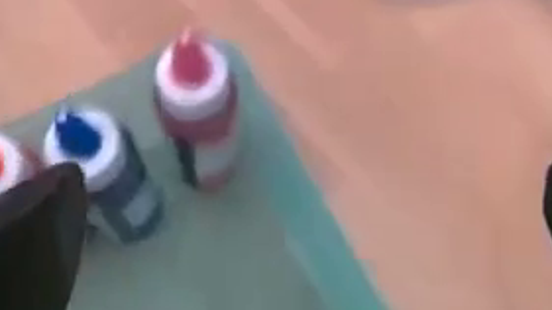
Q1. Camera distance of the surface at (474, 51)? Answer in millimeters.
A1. 351

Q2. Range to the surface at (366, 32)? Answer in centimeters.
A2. 35.4

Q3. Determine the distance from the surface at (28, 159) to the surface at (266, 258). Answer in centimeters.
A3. 11.7

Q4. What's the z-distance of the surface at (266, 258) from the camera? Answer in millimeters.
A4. 309

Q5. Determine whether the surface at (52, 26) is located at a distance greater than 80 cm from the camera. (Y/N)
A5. N.

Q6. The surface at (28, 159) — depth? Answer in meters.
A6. 0.254

